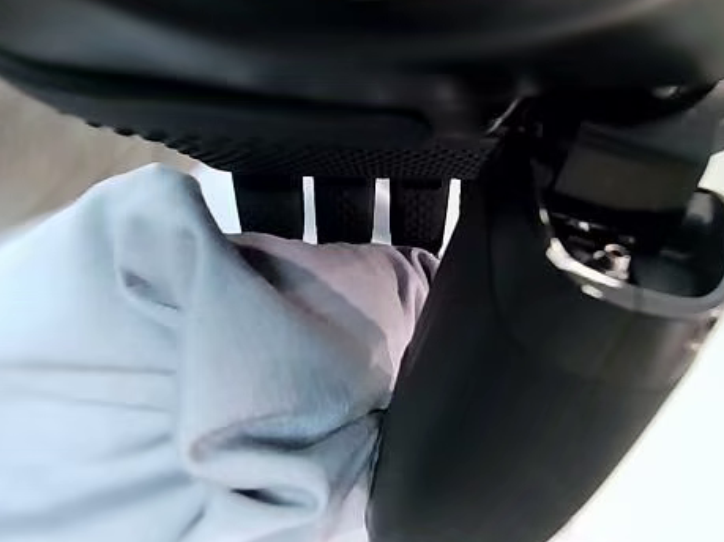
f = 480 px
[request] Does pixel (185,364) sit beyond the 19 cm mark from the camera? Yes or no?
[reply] No.
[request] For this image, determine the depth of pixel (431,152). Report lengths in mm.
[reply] 88 mm.
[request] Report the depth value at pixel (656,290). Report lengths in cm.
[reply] 6.5 cm.
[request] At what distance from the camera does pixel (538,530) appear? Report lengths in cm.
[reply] 8.6 cm.
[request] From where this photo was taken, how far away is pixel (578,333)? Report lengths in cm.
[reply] 6.1 cm.
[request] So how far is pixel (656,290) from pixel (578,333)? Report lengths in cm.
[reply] 1.5 cm.
